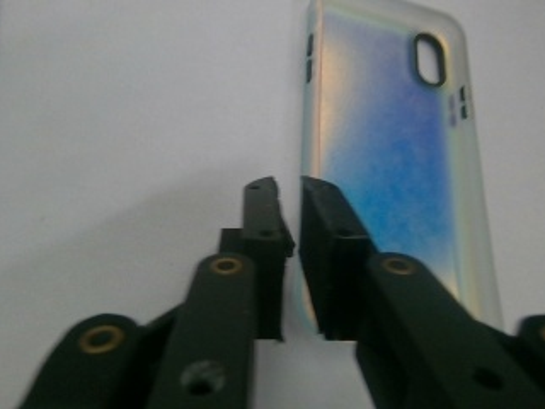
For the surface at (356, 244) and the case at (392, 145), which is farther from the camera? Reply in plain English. The case at (392, 145) is the farther one.
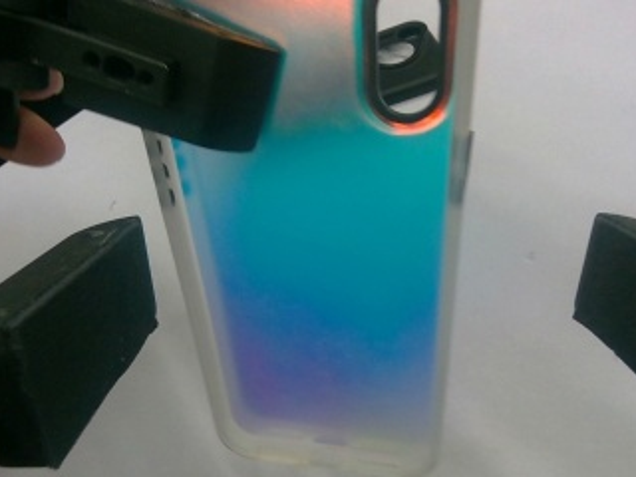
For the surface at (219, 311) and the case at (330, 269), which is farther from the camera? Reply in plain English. The surface at (219, 311) is the farther one.
